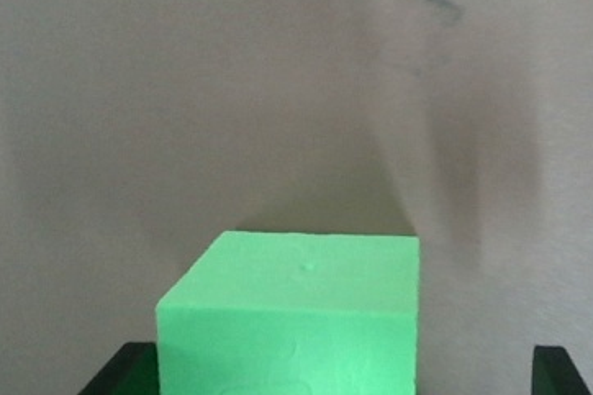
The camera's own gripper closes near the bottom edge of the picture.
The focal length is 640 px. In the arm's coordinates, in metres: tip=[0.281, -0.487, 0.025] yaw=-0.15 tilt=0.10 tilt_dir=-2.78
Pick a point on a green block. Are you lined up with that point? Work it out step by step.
Green block: pixel (287, 331)
Going straight down, the gripper lands at: (345, 381)
Error right in the picture: about -0.009 m
Error up in the picture: about 0.024 m
Picture right, in the arm's axes = (cos(yaw), sin(yaw)) = (cos(-0.15), sin(-0.15)) = (0.989, -0.149)
Picture up, in the arm's axes = (-sin(yaw), cos(yaw)) = (0.149, 0.989)
Move = error right * picture right + error up * picture up = -0.009 * (0.989, -0.149) + 0.024 * (0.149, 0.989) = (-0.005, 0.025) m
Goal = tip + move = (0.281, -0.487) + (-0.005, 0.025) = (0.276, -0.462) m
Distance to move = sqrt((-0.005)^2 + 0.025^2) = 0.025 m
Lined up (within 0.02 m)? 0.025 >= 0.02, so no
